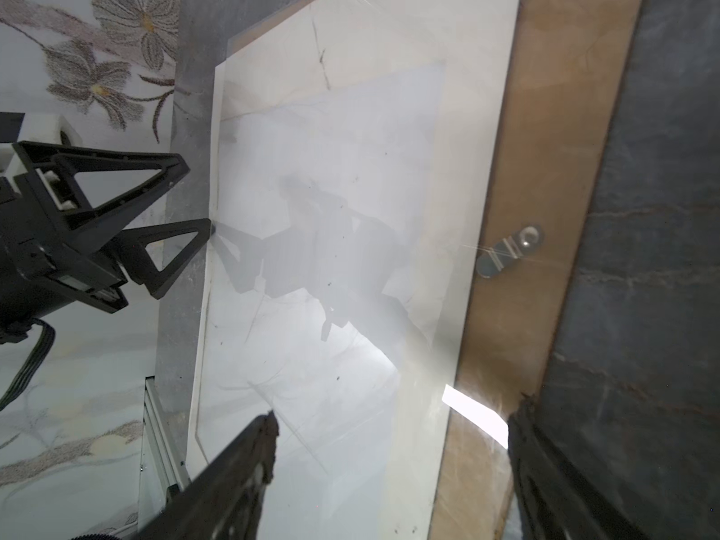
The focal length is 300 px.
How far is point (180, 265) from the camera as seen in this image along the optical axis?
30.0 cm

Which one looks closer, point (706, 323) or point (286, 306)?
point (706, 323)

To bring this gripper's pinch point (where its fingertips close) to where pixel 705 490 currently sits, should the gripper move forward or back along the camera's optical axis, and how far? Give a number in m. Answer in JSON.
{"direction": "back", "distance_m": 0.029}

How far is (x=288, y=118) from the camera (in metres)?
0.20

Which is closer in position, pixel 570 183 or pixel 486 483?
pixel 570 183

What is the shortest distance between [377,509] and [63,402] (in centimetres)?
59.5

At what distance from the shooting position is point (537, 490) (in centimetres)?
7.6

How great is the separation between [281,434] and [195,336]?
208 millimetres

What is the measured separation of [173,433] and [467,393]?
47.3cm

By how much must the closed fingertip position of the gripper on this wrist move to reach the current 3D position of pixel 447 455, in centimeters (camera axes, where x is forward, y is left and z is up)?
(2.1, -2.6, -1.9)

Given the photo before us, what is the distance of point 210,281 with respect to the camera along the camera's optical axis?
320 millimetres

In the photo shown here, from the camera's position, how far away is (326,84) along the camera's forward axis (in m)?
0.17

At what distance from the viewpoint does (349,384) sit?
159mm

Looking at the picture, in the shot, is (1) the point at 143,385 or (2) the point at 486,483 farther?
(1) the point at 143,385

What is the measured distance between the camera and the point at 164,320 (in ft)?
1.60

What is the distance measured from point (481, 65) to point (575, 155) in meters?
0.05

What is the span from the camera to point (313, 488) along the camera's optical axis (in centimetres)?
18.5

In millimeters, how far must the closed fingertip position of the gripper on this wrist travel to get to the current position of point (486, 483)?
44

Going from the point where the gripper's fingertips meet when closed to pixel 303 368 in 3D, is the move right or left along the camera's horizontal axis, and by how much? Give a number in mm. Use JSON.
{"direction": "left", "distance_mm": 42}

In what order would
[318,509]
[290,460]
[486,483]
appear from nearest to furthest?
[486,483]
[318,509]
[290,460]

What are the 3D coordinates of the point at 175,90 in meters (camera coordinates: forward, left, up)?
(0.447, 0.257, 0.238)

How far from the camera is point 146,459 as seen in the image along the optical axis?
21.84 inches

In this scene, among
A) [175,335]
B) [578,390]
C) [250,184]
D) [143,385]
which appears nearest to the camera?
[578,390]

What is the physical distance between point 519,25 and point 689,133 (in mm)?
59

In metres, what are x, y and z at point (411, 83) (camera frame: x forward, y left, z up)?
(0.125, -0.022, 0.074)

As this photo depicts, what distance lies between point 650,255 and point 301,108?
185 mm

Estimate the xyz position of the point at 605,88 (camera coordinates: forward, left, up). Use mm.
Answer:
(77, -68, 47)
